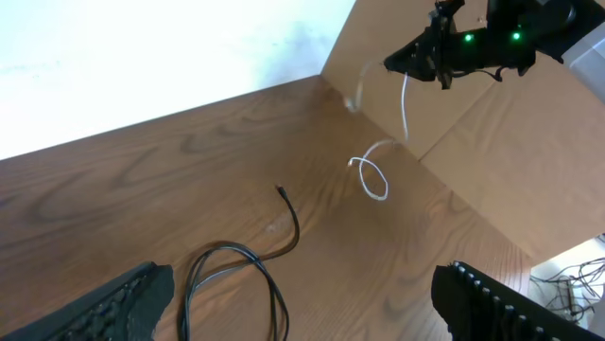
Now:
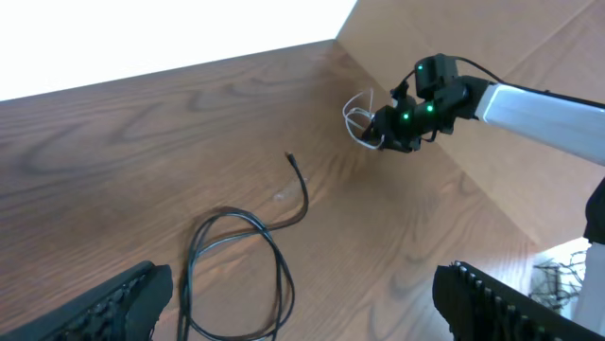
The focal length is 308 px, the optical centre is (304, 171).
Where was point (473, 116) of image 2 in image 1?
moved
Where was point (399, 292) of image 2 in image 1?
[393, 314]
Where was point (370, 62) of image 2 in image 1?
[354, 93]
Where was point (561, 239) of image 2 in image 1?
[555, 251]
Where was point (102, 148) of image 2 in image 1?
[103, 193]
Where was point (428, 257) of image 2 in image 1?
[421, 276]
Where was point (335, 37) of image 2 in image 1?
[320, 72]
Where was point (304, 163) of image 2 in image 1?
[295, 194]
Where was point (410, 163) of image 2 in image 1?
[397, 187]
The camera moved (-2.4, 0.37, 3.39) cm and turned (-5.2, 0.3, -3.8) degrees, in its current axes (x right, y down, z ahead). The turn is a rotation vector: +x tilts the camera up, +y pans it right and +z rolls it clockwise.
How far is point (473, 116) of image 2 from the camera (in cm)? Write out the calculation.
Same point in image 1: it moved, so can't triangulate
Depth by eye ~ 44.7 cm
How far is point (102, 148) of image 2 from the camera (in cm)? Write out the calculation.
Same point in image 1: (103, 193)
Lens distortion: small
Corrected for the turn = (103, 193) rotated by (5.2, -0.3, 3.8) degrees = (101, 152)
Parallax in y = 152 - 148 = 4 px, too small to triangulate
Depth by eye ~ 41.9 cm
